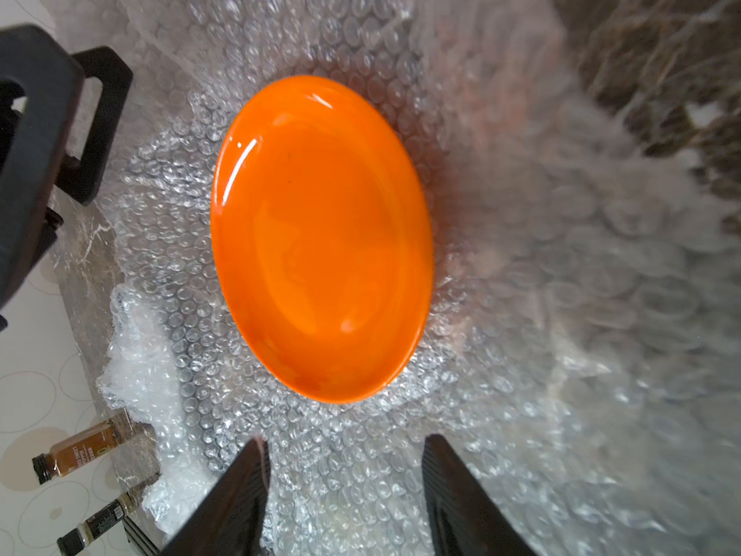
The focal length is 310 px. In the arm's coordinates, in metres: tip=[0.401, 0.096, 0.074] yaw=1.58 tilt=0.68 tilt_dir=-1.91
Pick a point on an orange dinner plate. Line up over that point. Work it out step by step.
Orange dinner plate: pixel (323, 244)
Going straight down, the gripper lands at: (432, 364)
Error right in the image ≈ -0.059 m
Error up in the image ≈ 0.048 m
Image right, in the arm's axes = (cos(yaw), sin(yaw)) = (cos(1.58), sin(1.58)) = (-0.009, 1.000)
Image up, in the arm's axes = (-sin(yaw), cos(yaw)) = (-1.000, -0.009)
Move = error right × image right + error up × image up = -0.059 × (-0.009, 1.000) + 0.048 × (-1.000, -0.009) = (-0.047, -0.059) m
New position = tip + move = (0.401, 0.096) + (-0.047, -0.059) = (0.354, 0.037) m
Length of the move = √((-0.047)² + (-0.059)²) = 0.075 m
Lined up to begin with (within 0.02 m)? 0.075 ≥ 0.02, so no
